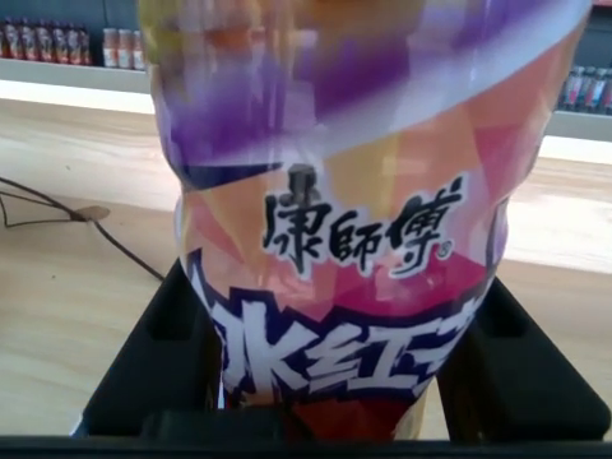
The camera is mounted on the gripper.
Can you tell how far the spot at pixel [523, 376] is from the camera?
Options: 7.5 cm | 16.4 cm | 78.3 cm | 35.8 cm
7.5 cm
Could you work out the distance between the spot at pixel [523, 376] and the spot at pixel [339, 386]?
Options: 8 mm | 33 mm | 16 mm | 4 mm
33 mm
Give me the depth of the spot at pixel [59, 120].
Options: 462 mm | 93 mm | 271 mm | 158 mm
462 mm
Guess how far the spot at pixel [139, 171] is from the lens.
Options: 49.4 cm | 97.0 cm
49.4 cm
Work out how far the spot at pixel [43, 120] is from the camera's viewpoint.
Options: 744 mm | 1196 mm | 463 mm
463 mm
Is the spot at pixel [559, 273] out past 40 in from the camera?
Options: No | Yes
No
